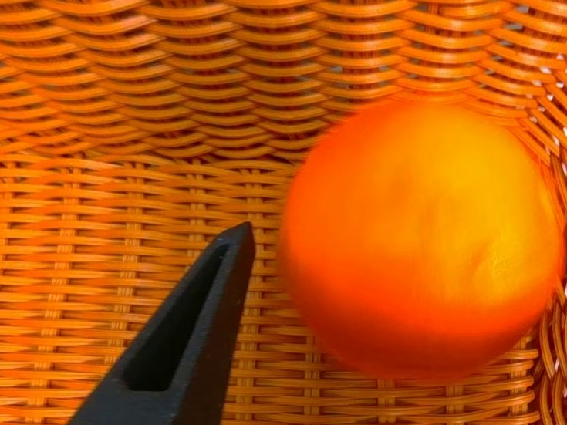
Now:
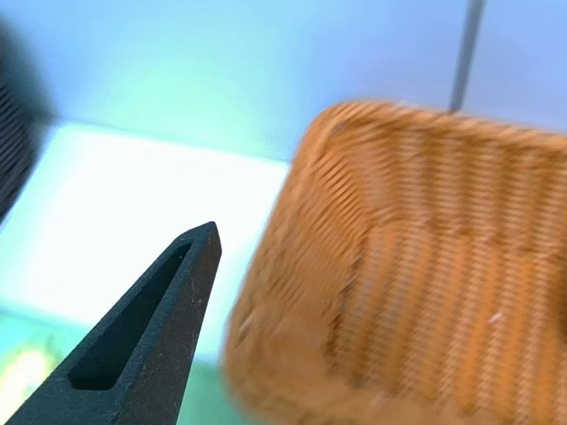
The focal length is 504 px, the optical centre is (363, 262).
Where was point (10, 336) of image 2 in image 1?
out of view
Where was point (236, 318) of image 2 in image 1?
out of view
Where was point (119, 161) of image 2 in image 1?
out of view
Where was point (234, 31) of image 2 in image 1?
out of view
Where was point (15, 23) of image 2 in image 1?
out of view
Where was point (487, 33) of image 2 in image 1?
out of view
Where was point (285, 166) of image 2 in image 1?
out of view
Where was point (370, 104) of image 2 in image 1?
out of view
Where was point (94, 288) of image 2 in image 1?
out of view
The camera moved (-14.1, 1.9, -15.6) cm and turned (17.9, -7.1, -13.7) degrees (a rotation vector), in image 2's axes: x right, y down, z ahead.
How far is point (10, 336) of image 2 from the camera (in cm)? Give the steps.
Same point in image 1: out of view, so can't triangulate
Depth ≈ 34.2 cm
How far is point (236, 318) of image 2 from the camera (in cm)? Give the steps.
Same point in image 1: out of view, so can't triangulate
Depth ≈ 25.1 cm
